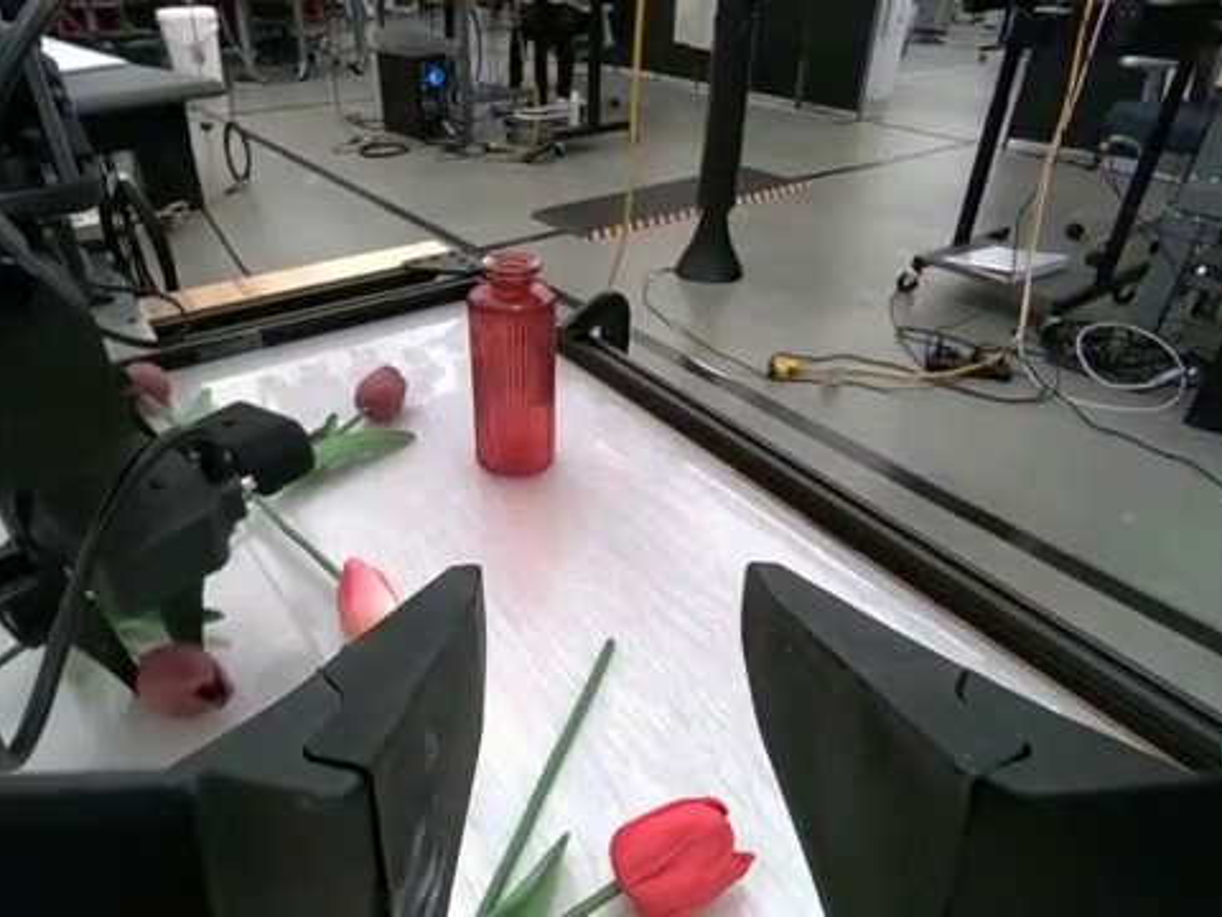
i wonder if the flower @ [184, 689] is wider than 5 cm
A) No B) Yes
A)
